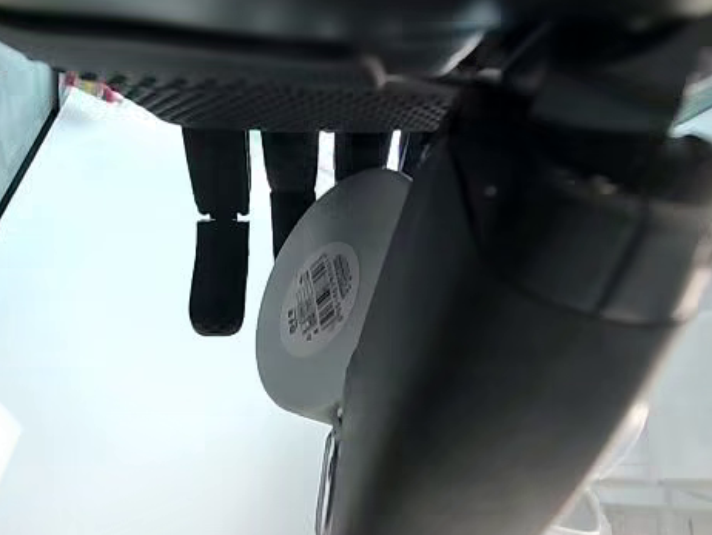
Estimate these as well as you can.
### Is distance camera to the sticker at x=318, y=296 smaller than 8.9 inches? Answer yes or no.
yes

### Range to the spot at x=94, y=65? Reply in plain English.
From the viewpoint of this photo, the spot at x=94, y=65 is 2.4 inches away.

### I want to know how far the sticker at x=318, y=296 is from the spot at x=399, y=296. Reply in plain English.
From the sticker at x=318, y=296 to the spot at x=399, y=296 it is 2.5 inches.

